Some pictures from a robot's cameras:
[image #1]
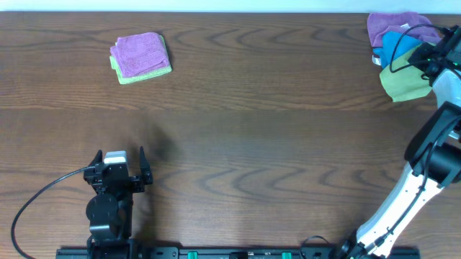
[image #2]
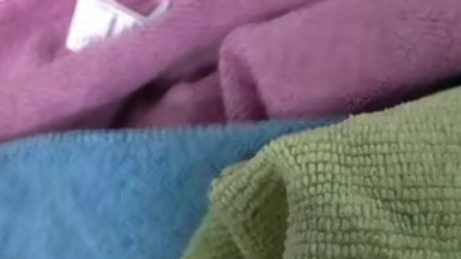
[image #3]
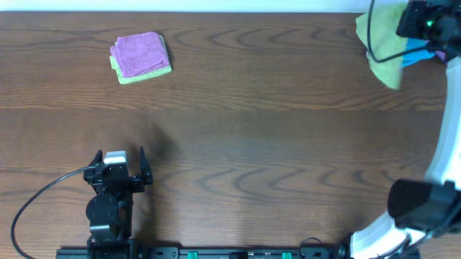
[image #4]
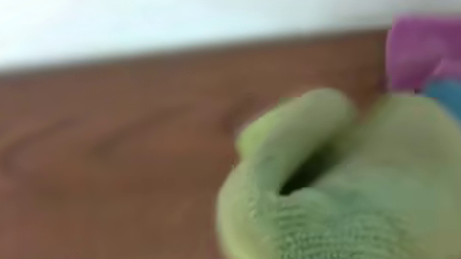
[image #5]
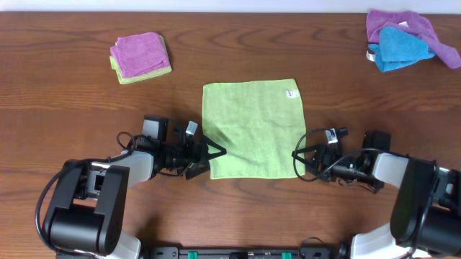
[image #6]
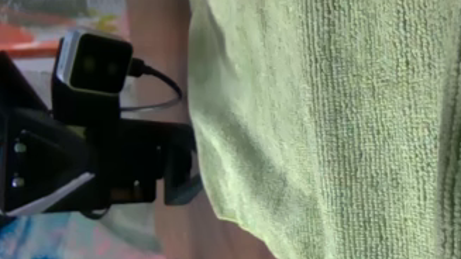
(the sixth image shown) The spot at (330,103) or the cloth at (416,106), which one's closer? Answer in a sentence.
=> When the cloth at (416,106) and the spot at (330,103) are compared by distance to the camera, the closer is the cloth at (416,106).
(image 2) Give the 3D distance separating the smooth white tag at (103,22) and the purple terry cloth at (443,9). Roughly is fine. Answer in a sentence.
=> The actual distance between the smooth white tag at (103,22) and the purple terry cloth at (443,9) is close to 4 inches.
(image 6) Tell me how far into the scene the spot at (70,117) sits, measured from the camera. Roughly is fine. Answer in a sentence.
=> The distance between the lens and the spot at (70,117) is 14 inches.
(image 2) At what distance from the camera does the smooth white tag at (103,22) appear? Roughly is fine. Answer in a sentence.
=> The camera is separated from the smooth white tag at (103,22) by 6 inches.
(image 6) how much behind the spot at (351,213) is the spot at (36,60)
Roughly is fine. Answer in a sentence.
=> The difference in camera distance, the spot at (36,60) minus the spot at (351,213), is 42 inches.
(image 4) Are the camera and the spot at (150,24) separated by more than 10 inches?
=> Yep.
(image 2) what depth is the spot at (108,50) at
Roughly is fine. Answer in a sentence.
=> Seen from the camera, the spot at (108,50) lies at a depth of 6 inches.
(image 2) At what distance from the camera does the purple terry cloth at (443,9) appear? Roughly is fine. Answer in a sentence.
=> Measured from the camera, the purple terry cloth at (443,9) is 4 inches away.
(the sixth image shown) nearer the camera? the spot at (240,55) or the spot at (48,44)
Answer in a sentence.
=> The spot at (240,55) and the spot at (48,44) differ in depth, and the closer of them is the spot at (240,55).
